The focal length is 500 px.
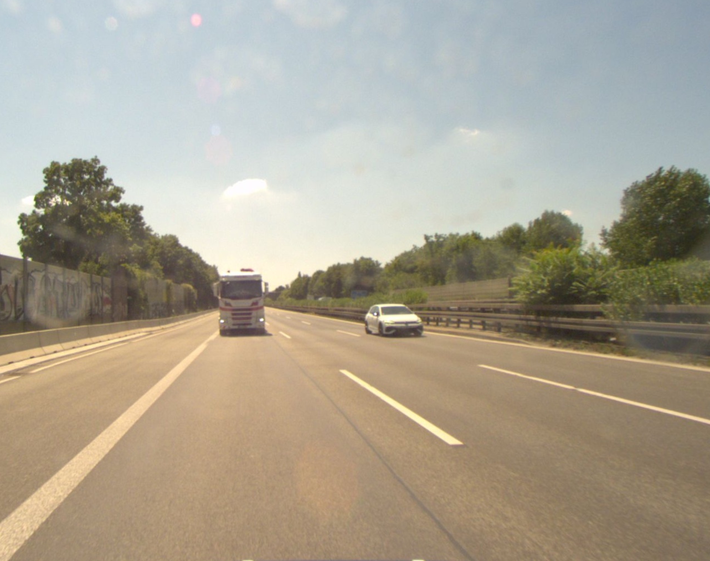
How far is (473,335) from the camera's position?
22.8 meters

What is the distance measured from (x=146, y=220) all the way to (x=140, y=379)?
42535mm

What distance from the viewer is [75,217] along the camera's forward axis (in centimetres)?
3301

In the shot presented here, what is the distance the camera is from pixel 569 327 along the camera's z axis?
54.8ft

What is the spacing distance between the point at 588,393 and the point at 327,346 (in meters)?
11.4

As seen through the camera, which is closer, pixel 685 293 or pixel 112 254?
pixel 685 293

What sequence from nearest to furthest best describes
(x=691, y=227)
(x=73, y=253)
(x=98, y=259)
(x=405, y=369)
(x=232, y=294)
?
(x=405, y=369), (x=232, y=294), (x=73, y=253), (x=98, y=259), (x=691, y=227)

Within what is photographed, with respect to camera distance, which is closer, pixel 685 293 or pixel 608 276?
pixel 685 293

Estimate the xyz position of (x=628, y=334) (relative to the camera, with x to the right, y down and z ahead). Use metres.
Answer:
(6.55, 1.44, 14.47)

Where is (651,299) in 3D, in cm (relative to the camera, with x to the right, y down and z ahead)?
(689, 52, 1420)

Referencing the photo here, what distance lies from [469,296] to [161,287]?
4208 cm

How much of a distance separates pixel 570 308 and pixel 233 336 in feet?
49.7

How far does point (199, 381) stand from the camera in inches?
413

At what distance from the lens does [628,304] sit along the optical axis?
14716mm

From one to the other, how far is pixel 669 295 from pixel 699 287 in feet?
2.82

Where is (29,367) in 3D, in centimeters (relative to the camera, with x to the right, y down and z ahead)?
(-913, 240, 1235)

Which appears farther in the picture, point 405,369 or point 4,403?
point 405,369

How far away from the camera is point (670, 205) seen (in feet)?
178

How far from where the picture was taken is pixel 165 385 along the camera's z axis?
1008 cm

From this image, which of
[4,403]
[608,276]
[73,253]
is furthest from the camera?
[73,253]

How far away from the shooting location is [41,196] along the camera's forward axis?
32.4 metres

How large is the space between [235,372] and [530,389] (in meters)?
6.32

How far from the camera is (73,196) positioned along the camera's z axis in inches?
1260
